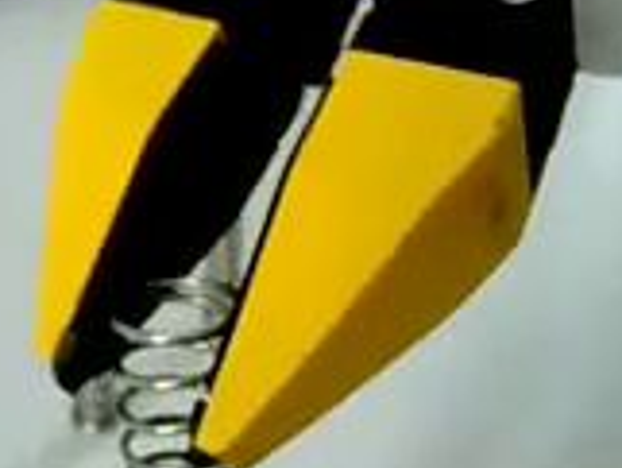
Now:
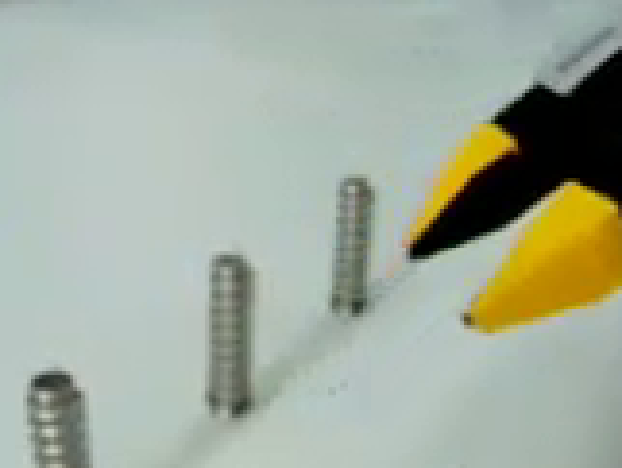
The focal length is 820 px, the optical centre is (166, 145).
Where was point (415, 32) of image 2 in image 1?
hidden
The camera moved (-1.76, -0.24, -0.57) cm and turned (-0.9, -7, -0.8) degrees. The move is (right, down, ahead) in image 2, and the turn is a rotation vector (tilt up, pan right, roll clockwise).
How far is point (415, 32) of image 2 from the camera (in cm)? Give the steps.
Match in image 1: hidden, so can't triangulate
Depth by eye ≈ 94.8 cm
